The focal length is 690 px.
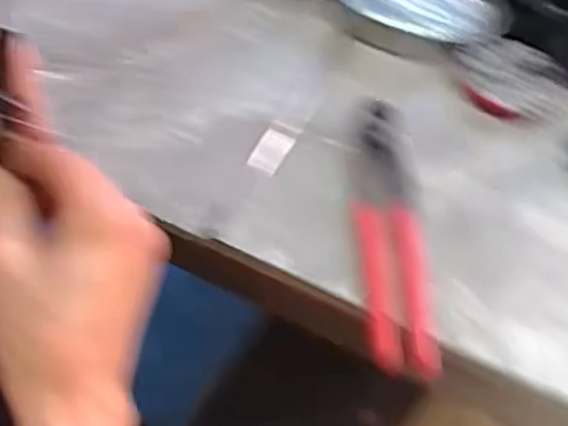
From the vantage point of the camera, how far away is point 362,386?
1.060m

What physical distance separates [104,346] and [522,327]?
0.264 metres

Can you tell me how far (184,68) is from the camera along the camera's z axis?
1.724 ft

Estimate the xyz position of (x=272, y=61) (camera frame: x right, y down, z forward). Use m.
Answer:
(-0.009, -0.118, 0.543)

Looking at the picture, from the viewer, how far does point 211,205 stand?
449 millimetres

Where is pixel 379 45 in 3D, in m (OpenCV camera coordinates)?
(0.077, -0.135, 0.561)

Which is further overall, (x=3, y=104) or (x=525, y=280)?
(x=525, y=280)

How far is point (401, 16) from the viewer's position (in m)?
0.571

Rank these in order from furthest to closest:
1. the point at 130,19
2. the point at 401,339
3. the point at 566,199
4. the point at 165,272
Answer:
the point at 165,272 → the point at 130,19 → the point at 566,199 → the point at 401,339

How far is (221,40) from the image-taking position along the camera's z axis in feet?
1.794

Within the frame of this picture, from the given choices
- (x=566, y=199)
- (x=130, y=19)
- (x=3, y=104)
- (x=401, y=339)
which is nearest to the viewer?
(x=3, y=104)

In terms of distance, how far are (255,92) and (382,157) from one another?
0.109 metres

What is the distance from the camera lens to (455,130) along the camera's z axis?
1.676ft

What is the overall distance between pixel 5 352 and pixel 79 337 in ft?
0.094

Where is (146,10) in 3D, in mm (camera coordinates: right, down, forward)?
(-109, -161, 551)

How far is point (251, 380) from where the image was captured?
1088 millimetres

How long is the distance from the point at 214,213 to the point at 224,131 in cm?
7.7

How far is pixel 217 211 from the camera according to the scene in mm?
445

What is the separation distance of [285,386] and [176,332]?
7.51 inches

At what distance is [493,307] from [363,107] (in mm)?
169

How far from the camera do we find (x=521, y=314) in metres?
0.432

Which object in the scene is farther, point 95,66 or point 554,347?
point 95,66
